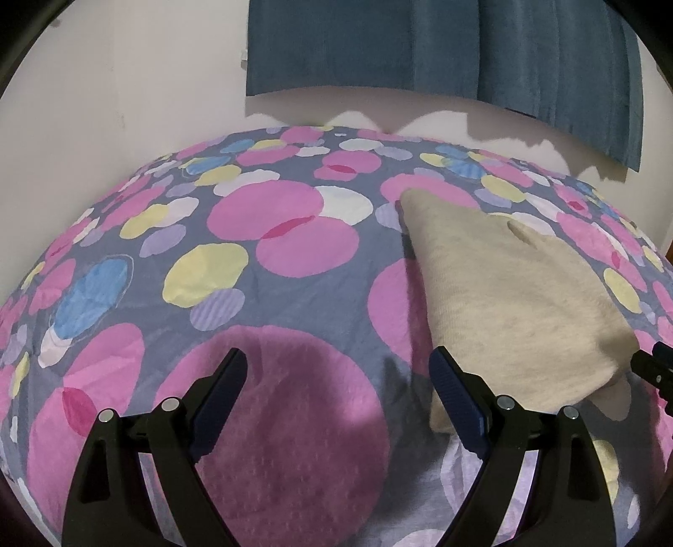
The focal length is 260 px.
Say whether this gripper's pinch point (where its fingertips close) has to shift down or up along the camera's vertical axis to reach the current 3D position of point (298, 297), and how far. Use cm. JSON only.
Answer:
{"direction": "up", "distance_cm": 2.4}

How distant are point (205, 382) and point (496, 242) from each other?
0.246 meters

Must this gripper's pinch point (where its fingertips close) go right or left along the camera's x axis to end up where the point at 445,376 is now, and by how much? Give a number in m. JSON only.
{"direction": "right", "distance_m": 0.043}

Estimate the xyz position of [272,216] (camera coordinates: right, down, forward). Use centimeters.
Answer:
(-8.2, -8.5, 31.8)

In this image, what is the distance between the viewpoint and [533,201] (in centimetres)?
38.7

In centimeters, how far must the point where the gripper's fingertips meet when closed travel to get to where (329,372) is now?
3.3

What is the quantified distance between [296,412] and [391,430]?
55 millimetres

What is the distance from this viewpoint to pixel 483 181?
43.4 centimetres

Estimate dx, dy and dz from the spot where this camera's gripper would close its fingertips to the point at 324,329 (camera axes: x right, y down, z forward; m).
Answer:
(-0.009, -0.002, 0.052)

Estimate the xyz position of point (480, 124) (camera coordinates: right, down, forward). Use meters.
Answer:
(0.450, -0.498, 0.609)

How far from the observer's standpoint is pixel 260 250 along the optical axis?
10.37 inches

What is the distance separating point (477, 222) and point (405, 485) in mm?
248

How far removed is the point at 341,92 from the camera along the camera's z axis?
1.969ft

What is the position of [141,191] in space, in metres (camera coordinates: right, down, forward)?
(-0.454, -0.215, 0.448)

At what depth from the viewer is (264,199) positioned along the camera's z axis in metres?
0.355

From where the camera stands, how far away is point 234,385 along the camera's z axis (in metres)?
0.094

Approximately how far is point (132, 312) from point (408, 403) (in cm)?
25.7

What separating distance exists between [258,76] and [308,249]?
2.043ft

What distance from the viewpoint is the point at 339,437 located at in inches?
4.89

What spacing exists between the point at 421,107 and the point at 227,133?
608mm

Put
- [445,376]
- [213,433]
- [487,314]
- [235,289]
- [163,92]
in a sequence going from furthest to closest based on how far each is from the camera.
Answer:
[163,92]
[235,289]
[487,314]
[445,376]
[213,433]

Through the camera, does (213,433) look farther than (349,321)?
No

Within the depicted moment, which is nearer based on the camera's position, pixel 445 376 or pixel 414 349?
pixel 445 376

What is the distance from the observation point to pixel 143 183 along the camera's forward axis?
487mm

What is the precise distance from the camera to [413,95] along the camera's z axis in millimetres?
586

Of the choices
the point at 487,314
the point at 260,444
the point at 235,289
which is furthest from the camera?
the point at 235,289

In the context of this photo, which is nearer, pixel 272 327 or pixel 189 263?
pixel 272 327
